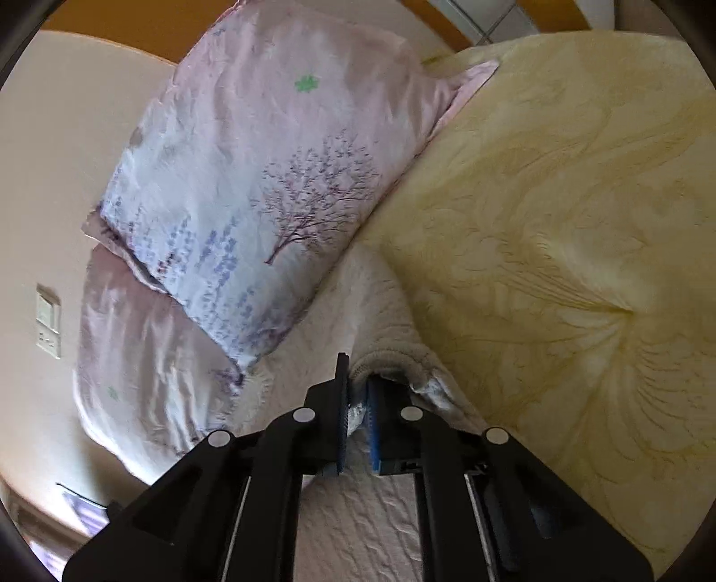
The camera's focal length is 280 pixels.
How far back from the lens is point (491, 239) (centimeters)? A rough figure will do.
Depth: 15 cm.
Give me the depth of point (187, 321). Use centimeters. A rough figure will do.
Estimated at 34 cm.
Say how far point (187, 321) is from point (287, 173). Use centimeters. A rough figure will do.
Best guess: 26 cm.
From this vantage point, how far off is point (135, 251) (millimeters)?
The camera is 299 mm from point (135, 251).
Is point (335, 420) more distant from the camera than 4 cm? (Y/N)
Y
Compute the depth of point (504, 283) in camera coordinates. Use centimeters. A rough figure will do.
I'd say 13 cm.
